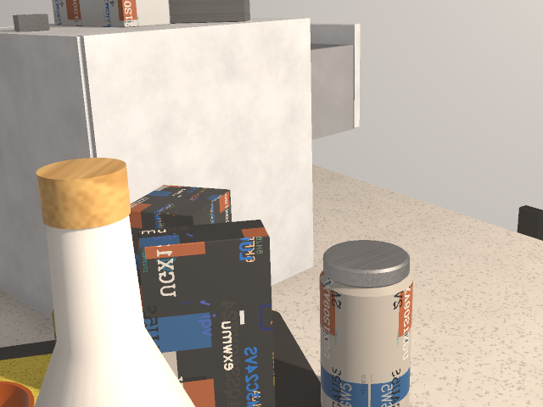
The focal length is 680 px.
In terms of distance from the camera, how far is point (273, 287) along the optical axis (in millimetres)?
867

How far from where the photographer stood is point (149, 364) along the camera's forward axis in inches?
9.83

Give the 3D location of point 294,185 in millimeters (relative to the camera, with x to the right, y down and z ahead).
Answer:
(29, -23, 861)

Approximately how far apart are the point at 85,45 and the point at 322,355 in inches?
13.55

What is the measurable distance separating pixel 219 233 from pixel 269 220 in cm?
33.9

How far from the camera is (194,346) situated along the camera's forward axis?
50.9cm

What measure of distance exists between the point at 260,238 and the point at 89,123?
240mm

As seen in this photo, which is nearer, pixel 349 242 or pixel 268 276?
pixel 268 276

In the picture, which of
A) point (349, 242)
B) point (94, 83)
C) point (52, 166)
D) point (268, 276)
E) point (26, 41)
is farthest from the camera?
point (26, 41)

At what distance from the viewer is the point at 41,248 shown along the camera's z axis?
76.6 centimetres

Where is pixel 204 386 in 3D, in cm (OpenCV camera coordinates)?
(-5.1, 13.9, 52.0)

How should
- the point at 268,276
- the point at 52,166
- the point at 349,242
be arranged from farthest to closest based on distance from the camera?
the point at 349,242, the point at 268,276, the point at 52,166

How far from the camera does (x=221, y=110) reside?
74.8 cm

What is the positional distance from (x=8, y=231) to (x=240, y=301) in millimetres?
432

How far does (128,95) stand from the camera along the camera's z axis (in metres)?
0.658

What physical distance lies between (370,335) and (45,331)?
1.352 ft

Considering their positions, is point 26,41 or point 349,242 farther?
point 26,41

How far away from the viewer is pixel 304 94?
84.2cm

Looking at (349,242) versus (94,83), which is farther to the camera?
(94,83)

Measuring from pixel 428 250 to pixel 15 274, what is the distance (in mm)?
551

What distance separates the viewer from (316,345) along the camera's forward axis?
0.722 meters

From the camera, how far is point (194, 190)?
2.020ft

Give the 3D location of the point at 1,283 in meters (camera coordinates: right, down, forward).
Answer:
(-0.345, 0.102, 0.873)
